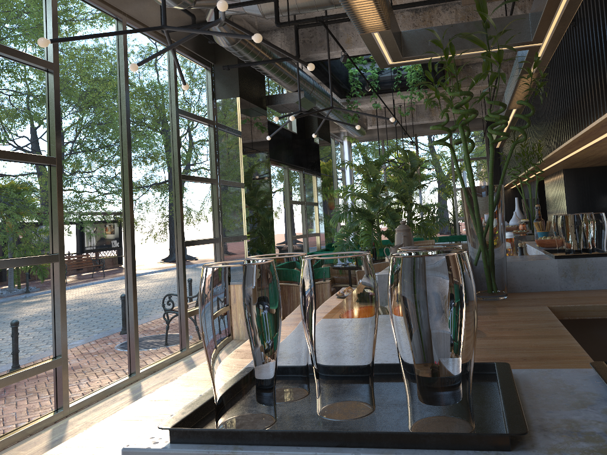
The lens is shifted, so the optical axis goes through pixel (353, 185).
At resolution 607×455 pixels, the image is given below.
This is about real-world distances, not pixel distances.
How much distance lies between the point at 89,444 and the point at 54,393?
13.1 ft

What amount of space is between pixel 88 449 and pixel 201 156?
20.6ft

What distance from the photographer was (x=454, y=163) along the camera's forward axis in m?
2.51

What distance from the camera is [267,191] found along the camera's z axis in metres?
8.10

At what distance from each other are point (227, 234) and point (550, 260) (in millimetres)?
5463

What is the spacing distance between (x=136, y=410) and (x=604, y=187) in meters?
8.10

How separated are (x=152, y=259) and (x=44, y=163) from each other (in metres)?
1.79

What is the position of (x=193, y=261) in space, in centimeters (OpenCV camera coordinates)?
(-202, 96, 663)

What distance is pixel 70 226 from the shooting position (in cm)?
462

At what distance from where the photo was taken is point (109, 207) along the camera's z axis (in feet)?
16.9

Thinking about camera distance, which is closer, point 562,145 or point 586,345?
point 586,345

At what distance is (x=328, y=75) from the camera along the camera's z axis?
30.6 feet

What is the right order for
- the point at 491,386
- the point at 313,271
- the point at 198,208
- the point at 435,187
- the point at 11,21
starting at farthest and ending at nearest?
the point at 435,187 > the point at 198,208 > the point at 11,21 > the point at 491,386 > the point at 313,271

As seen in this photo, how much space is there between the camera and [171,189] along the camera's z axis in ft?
20.5

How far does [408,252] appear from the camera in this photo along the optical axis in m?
0.67

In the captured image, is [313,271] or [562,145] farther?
[562,145]

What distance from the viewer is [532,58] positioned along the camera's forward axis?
3038 millimetres

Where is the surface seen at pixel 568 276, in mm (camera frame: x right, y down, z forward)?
(1028, 435, 2513)

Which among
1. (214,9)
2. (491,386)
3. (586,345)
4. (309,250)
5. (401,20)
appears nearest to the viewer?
(491,386)

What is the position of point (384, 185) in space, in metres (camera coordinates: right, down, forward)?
(0.66, 0.01, 11.32)

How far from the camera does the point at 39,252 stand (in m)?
4.27

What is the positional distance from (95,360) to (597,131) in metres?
4.79

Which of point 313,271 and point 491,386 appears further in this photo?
point 491,386
